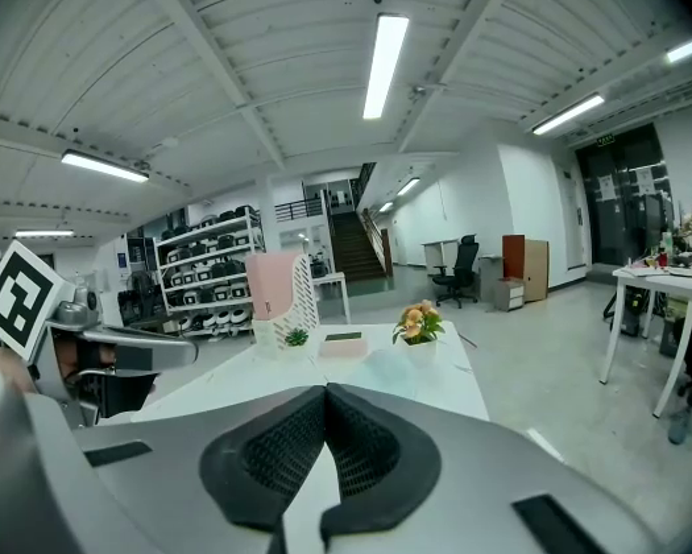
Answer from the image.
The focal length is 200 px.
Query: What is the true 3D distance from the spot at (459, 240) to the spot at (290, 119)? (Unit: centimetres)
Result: about 327.9 centimetres
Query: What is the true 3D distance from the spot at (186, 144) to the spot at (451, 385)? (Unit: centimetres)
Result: about 333.0 centimetres
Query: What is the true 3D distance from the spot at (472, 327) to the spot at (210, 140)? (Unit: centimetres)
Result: about 395.8 centimetres
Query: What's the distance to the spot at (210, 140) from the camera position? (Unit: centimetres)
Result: about 197.0 centimetres
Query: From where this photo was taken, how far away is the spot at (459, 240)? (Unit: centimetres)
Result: about 336.3 centimetres
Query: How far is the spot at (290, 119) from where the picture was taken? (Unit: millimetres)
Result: about 2095 millimetres
